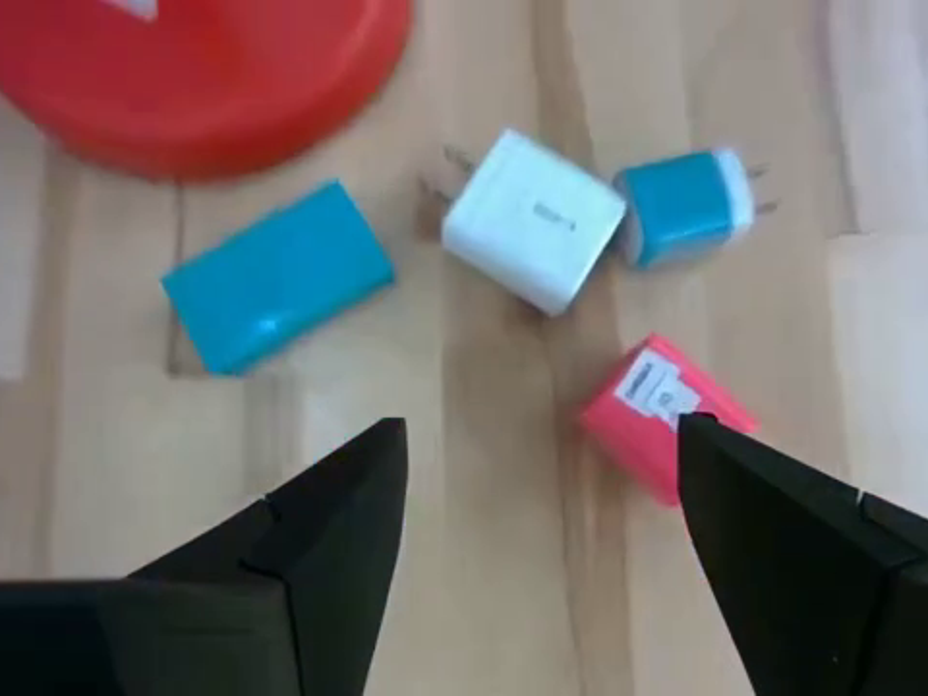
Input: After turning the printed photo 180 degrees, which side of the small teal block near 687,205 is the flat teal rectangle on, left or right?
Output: right
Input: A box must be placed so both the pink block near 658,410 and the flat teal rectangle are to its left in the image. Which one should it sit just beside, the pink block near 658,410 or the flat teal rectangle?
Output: the pink block
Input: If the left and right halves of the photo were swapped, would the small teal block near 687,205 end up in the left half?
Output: yes
